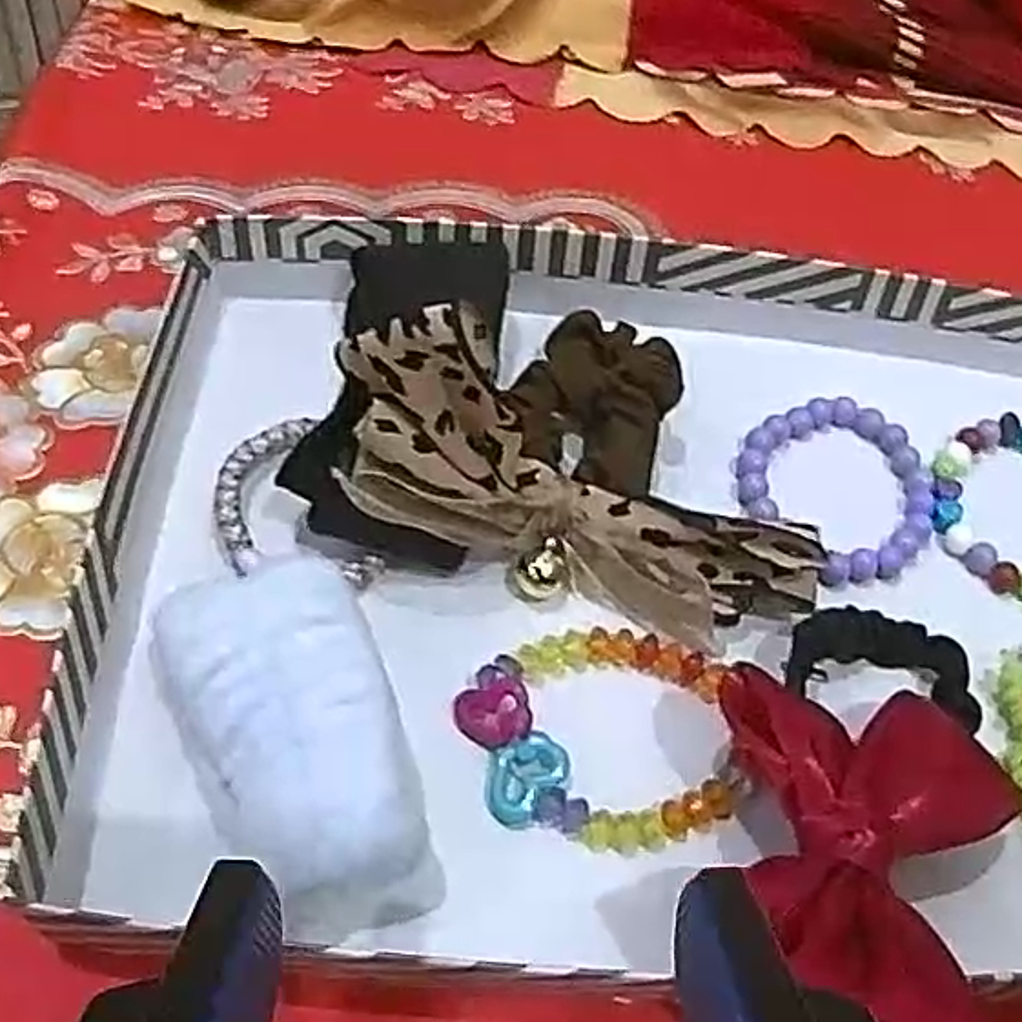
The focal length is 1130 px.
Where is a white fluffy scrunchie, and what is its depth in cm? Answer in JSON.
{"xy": [279, 694], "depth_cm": 24.7}
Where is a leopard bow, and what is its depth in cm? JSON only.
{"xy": [450, 463], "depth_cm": 28.4}
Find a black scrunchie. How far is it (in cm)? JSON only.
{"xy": [835, 636], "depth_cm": 28.8}
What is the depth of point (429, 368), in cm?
26.3
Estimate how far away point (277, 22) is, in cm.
46.2
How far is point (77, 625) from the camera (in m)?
0.26
